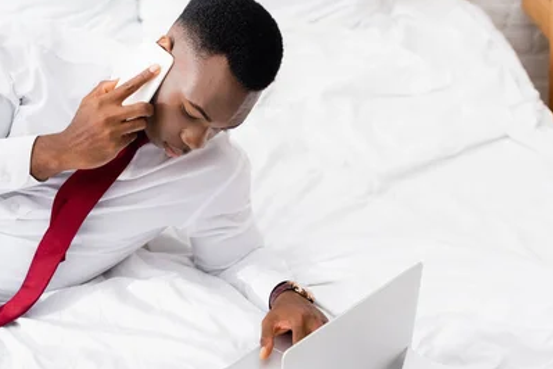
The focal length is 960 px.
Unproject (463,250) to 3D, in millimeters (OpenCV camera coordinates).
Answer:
(302, 107, 1556)

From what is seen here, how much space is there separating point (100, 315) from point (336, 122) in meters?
0.76

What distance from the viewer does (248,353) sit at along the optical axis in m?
1.24

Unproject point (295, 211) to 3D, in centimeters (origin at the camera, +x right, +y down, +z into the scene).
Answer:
(3, 5, 169)

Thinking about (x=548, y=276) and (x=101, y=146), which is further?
(x=548, y=276)

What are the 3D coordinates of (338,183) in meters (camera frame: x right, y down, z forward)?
(0.11, 0.00, 1.75)

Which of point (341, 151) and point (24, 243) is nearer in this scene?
point (24, 243)

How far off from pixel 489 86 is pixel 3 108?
3.67 feet

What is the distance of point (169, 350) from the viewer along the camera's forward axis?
127cm

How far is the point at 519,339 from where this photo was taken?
1328 millimetres

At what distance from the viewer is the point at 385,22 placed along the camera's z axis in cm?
231

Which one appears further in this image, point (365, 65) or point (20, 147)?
point (365, 65)

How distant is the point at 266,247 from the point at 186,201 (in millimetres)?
204

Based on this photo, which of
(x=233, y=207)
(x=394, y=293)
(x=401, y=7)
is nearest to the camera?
(x=394, y=293)

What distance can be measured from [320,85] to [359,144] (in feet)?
0.68

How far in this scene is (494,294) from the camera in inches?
56.3

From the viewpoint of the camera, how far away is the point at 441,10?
2.41 metres

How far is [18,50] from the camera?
136 cm

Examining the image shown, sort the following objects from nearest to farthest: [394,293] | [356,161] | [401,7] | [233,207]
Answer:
[394,293] < [233,207] < [356,161] < [401,7]

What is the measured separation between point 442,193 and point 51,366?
810mm

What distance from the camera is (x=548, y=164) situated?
5.96 ft

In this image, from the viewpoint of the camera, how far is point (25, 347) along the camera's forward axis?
1260 millimetres

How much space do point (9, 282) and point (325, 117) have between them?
0.80 metres
